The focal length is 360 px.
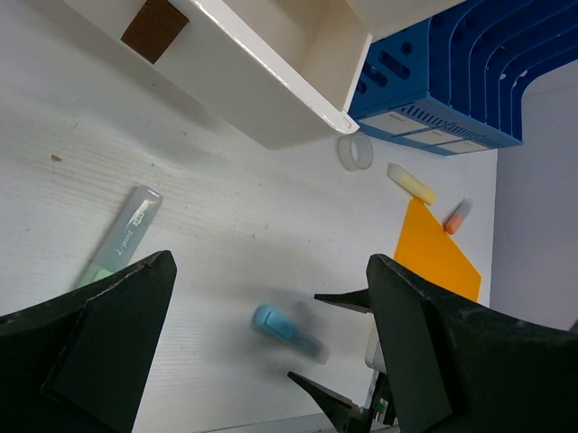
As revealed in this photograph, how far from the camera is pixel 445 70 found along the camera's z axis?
39.6cm

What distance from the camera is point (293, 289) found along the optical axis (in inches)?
15.95

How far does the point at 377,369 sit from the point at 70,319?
0.215 metres

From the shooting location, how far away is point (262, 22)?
0.893 ft

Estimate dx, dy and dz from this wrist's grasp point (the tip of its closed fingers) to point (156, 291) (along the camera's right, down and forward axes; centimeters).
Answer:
(-4.1, 1.0, -1.8)

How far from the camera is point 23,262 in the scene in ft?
0.797

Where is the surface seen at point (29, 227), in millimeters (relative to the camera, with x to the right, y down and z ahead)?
(-177, 5, 245)

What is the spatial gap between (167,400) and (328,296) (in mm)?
183

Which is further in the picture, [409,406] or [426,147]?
[426,147]

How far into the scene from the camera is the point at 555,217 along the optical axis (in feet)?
2.574

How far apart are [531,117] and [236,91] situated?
92.9 cm

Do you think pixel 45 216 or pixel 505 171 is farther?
pixel 505 171

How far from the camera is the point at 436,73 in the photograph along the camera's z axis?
1.314ft

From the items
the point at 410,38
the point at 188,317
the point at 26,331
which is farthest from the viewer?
the point at 410,38

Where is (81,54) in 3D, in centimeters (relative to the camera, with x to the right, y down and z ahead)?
(-15.4, -12.7, 26.9)

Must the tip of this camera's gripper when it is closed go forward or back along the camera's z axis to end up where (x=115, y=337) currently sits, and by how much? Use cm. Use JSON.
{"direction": "back", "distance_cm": 5.0}

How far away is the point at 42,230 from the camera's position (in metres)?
0.250

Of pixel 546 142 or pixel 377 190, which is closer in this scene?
pixel 377 190

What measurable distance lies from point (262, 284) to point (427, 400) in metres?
0.294

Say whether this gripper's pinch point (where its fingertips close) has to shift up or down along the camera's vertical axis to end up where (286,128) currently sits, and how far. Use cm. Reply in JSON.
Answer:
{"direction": "up", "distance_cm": 8.0}

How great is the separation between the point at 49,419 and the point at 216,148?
0.291 meters

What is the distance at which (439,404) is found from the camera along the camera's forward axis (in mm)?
81

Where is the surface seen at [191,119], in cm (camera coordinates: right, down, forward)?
(-8.3, -9.3, 32.7)

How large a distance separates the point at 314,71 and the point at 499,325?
25.4cm

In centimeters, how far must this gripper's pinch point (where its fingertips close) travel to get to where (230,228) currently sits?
20.8

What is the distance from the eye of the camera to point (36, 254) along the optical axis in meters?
0.248

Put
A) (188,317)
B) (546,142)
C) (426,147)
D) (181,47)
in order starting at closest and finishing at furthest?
1. (181,47)
2. (188,317)
3. (426,147)
4. (546,142)
